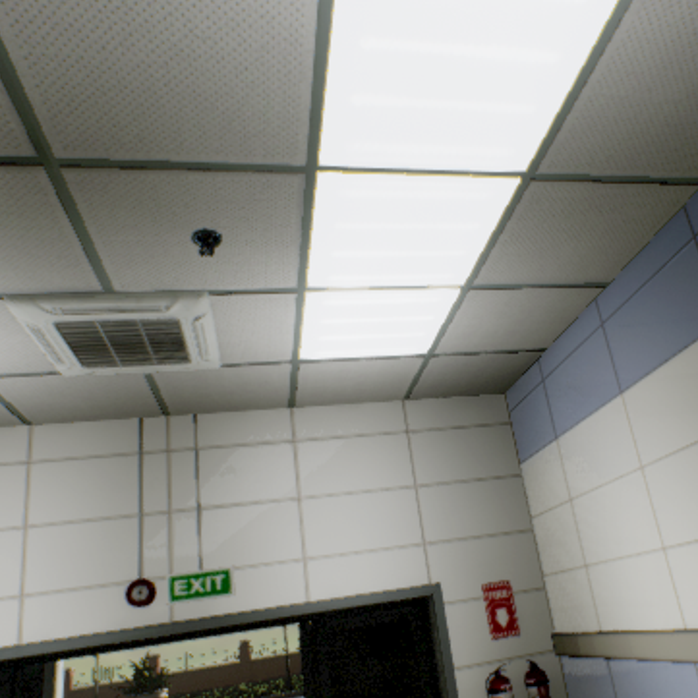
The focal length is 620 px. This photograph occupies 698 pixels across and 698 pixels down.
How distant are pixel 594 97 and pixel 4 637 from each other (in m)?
4.97

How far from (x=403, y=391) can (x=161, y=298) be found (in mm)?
2419

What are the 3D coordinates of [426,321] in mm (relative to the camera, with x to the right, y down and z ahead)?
(538, -171, 4167)

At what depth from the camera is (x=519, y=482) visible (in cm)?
537

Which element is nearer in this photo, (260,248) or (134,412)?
(260,248)

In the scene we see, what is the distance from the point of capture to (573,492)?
177 inches

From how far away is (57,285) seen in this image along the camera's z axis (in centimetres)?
338

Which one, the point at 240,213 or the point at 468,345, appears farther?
the point at 468,345

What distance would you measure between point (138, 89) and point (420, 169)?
1144 millimetres

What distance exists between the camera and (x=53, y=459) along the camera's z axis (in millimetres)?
5060

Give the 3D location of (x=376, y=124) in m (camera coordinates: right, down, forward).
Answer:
(0.12, -0.88, 2.55)

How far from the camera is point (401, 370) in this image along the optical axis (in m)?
4.90

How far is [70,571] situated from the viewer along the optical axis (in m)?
4.72

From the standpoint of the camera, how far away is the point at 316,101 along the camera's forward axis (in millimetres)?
2441

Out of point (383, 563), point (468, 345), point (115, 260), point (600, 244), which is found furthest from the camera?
point (383, 563)

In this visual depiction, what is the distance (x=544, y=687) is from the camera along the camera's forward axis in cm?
446

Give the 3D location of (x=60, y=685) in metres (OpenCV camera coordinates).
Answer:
(-4.32, 5.13, 9.54)

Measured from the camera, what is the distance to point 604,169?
2.89 meters

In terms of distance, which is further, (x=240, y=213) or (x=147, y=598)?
(x=147, y=598)

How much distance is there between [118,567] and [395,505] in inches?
85.6

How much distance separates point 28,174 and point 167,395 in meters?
2.43

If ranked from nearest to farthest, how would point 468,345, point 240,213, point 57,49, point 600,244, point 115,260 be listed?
point 57,49, point 240,213, point 115,260, point 600,244, point 468,345

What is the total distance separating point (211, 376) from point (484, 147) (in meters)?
2.70
